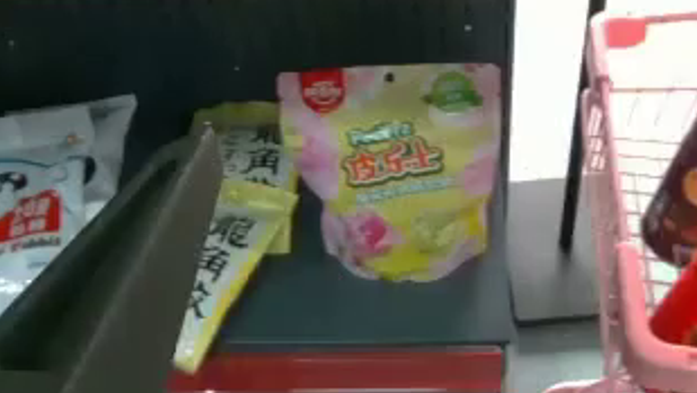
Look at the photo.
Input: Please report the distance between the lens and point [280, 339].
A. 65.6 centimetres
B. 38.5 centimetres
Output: A. 65.6 centimetres
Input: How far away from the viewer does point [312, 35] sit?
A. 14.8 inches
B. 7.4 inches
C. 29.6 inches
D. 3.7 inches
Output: C. 29.6 inches
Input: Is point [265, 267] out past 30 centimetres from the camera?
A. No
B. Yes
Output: B. Yes
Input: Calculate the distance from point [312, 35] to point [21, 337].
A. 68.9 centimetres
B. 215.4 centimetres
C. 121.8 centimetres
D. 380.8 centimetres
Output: A. 68.9 centimetres
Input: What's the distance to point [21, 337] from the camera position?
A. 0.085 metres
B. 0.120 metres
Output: A. 0.085 metres
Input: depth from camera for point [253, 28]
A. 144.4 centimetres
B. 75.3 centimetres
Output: B. 75.3 centimetres
